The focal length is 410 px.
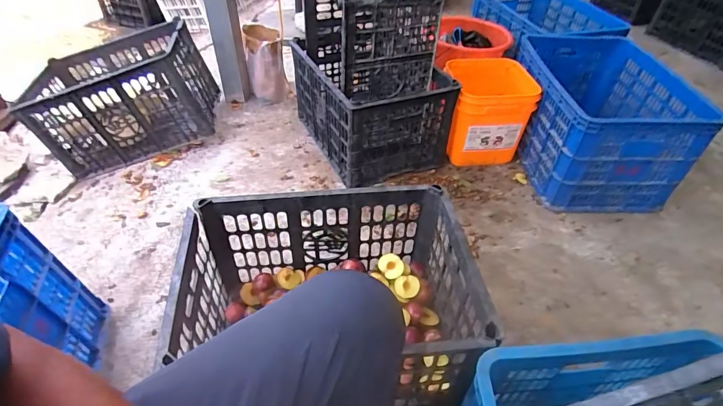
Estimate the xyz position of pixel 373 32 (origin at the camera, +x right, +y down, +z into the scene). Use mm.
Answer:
(32, -439, 1061)

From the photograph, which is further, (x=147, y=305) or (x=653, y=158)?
(x=653, y=158)

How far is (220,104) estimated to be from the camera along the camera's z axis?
4.982ft

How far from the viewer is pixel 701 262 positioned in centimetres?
106.7

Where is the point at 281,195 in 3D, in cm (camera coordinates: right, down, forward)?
(-15.6, -1.4, 79.8)

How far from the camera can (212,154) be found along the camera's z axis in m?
1.332

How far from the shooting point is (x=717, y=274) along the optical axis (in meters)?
1.034

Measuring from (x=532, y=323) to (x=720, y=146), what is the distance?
1.111 metres

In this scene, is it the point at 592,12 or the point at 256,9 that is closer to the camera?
the point at 592,12

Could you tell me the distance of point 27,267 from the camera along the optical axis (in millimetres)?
750

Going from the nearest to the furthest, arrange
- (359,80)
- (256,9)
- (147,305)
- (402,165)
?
1. (147,305)
2. (359,80)
3. (402,165)
4. (256,9)

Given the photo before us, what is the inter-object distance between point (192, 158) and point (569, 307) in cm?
115.6

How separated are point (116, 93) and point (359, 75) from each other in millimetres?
711

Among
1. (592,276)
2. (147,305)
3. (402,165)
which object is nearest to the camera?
(147,305)

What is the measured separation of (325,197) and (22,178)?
1.197 metres

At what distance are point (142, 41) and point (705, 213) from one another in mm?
1862

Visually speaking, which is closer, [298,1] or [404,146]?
[404,146]

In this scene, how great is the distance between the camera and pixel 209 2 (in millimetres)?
1341

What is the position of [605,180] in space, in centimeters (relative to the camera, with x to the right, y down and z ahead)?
(66.0, -6.2, 111.1)

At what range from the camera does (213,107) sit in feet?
4.832

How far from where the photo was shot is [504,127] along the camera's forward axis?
1.219 meters

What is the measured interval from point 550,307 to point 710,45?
1.894 m

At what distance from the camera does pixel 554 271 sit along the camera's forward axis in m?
1.031
